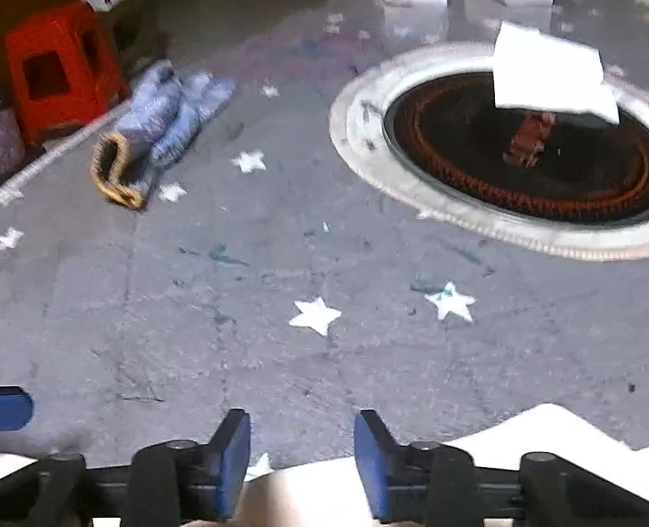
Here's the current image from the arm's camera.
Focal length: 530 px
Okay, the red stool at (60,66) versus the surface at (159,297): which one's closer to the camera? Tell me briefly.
The surface at (159,297), by the look of it.
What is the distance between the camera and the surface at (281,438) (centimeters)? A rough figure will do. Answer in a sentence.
The camera is 21 cm from the surface at (281,438).
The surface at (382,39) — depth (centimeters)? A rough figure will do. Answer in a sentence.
The surface at (382,39) sits about 53 cm away.
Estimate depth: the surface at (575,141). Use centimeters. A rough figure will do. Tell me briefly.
About 37 cm from the camera.
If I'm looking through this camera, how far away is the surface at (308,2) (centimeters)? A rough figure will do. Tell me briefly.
283 cm, roughly.
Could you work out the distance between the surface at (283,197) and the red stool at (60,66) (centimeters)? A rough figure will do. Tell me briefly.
Approximately 174 cm.
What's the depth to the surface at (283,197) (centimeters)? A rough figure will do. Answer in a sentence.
That's 33 cm.
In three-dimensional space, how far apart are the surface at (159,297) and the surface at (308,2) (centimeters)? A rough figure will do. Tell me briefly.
Just about 300 cm.
